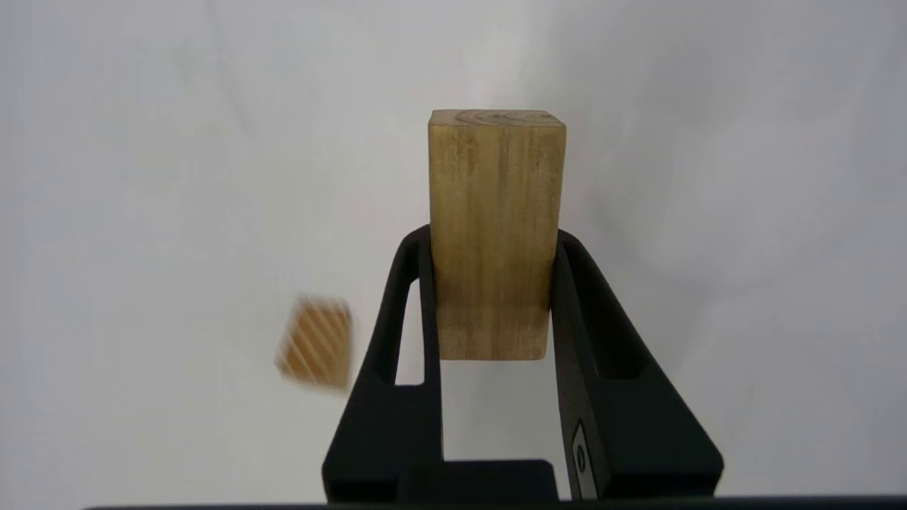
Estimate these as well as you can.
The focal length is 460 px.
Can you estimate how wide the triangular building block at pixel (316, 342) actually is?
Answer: roughly 3.6 cm
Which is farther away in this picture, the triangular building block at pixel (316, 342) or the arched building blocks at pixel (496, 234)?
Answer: the triangular building block
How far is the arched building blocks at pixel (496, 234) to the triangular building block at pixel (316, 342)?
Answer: roughly 14.8 cm
